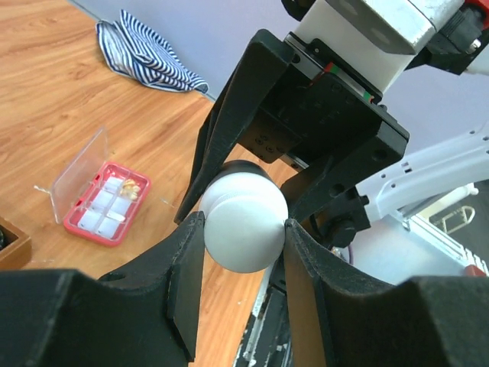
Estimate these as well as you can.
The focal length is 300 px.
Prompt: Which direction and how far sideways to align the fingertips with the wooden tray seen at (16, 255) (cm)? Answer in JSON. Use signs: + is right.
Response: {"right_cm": -21.3}

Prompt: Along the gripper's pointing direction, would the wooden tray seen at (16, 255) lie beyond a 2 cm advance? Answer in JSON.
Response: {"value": true}

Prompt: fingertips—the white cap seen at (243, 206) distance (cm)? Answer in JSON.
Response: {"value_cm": 1.7}

